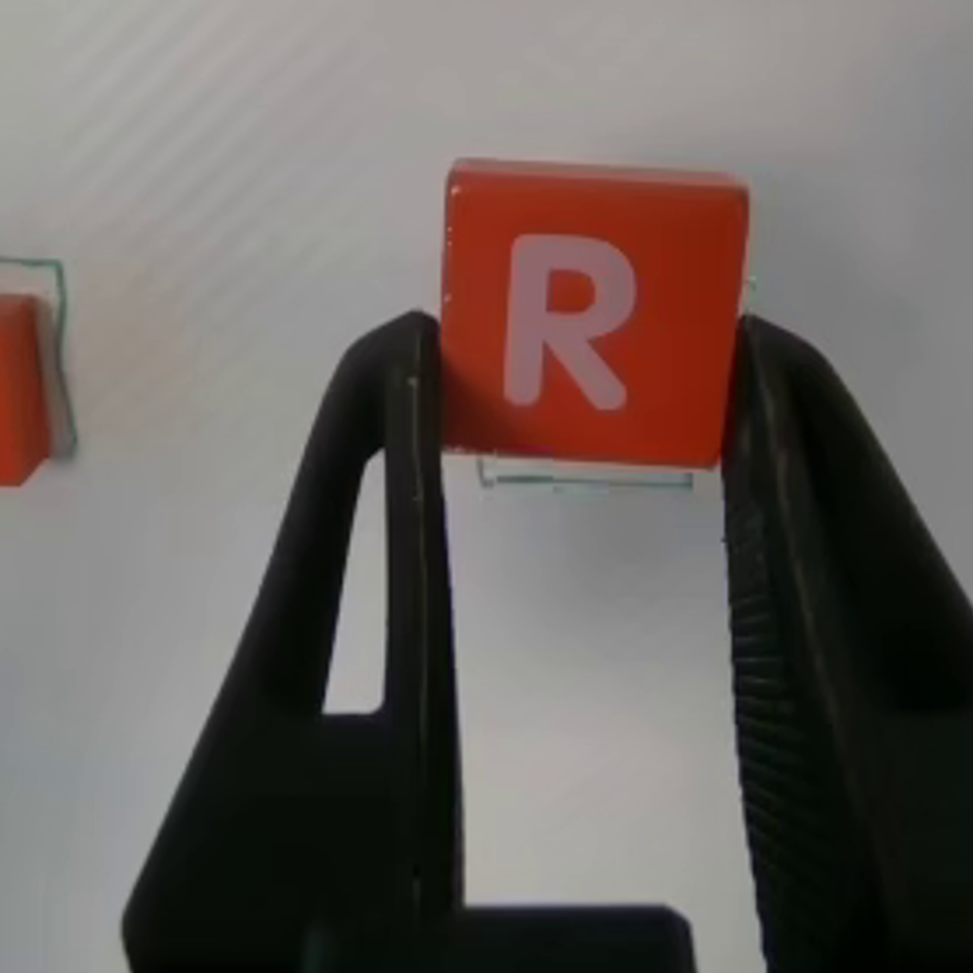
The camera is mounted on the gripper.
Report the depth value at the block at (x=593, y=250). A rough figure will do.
11 centimetres

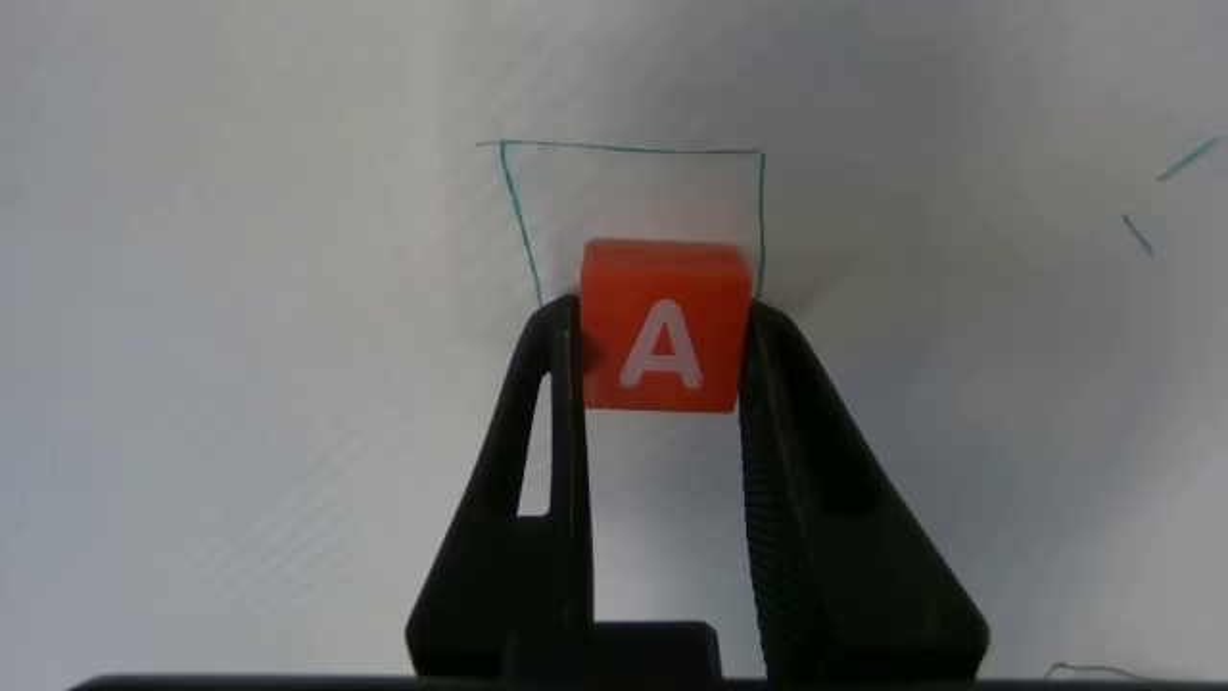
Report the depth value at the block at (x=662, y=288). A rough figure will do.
11 centimetres

